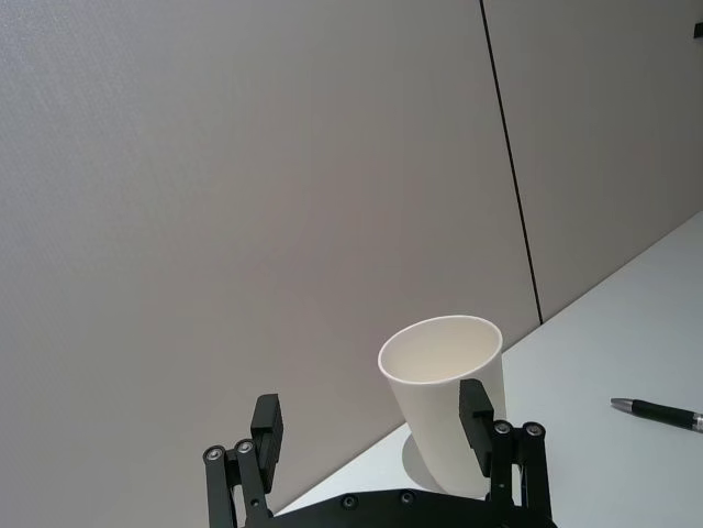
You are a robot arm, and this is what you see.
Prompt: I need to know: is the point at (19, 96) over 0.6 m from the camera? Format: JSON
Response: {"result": false}

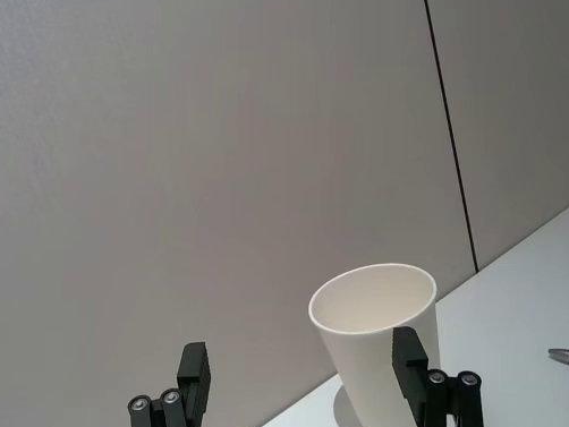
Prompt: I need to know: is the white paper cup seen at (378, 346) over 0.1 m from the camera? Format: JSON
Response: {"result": true}

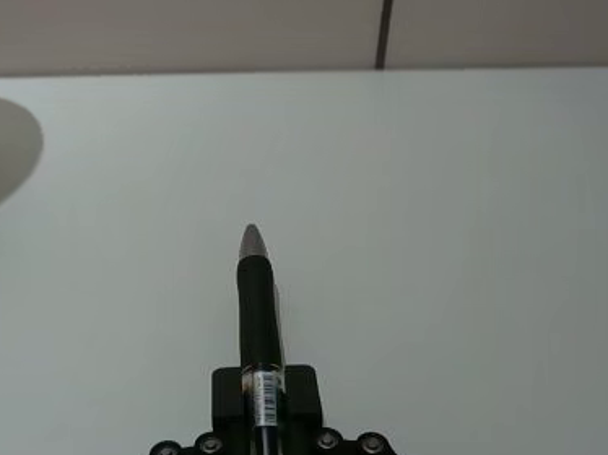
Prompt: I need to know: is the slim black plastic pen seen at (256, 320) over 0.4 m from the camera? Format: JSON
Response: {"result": false}

